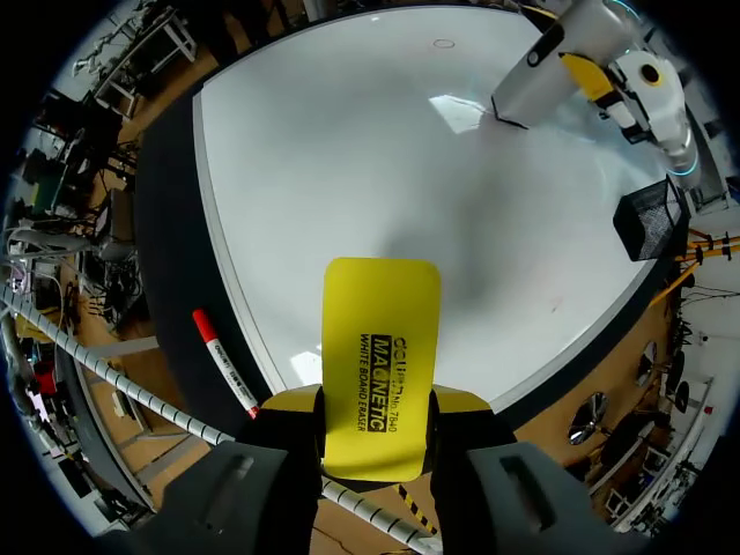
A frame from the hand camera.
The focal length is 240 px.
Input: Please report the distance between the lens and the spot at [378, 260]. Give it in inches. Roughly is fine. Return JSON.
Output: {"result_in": 4}
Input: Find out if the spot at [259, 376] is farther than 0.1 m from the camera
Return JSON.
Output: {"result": true}
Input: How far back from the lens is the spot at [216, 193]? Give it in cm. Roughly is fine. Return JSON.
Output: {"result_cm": 21}
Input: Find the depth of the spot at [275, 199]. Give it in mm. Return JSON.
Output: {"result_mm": 208}
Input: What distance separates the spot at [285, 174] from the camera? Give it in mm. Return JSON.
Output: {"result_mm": 209}
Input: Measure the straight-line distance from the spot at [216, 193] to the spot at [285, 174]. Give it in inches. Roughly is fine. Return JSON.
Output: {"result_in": 3}
